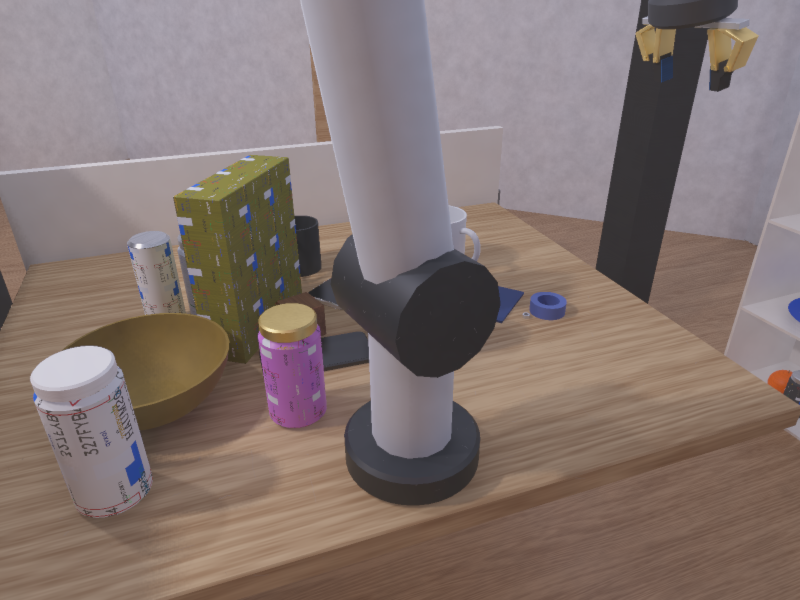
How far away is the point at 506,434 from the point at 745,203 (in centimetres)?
250.6

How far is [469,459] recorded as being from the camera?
1.812 feet

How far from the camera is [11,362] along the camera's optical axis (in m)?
0.755

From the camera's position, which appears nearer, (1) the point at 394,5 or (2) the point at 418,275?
(1) the point at 394,5

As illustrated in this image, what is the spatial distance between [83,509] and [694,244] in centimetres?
269.8

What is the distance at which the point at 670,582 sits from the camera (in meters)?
1.174

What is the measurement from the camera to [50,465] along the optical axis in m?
0.594

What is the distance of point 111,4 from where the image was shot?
3.476 metres

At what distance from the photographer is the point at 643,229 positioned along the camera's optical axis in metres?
1.816

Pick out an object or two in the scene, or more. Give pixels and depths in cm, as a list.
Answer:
- bowl (164, 362): 72.8 cm
- box (240, 246): 69.9 cm

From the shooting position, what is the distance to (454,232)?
0.925 metres

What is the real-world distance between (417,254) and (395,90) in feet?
0.400

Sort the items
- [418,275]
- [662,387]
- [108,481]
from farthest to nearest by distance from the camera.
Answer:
1. [662,387]
2. [108,481]
3. [418,275]

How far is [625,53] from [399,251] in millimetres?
2527

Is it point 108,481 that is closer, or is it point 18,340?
point 108,481

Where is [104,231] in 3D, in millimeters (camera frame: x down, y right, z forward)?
(-122, -524, 1039)

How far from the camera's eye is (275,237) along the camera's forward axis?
2.579 ft

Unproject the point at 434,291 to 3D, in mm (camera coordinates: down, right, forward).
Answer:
(-6, 26, 446)
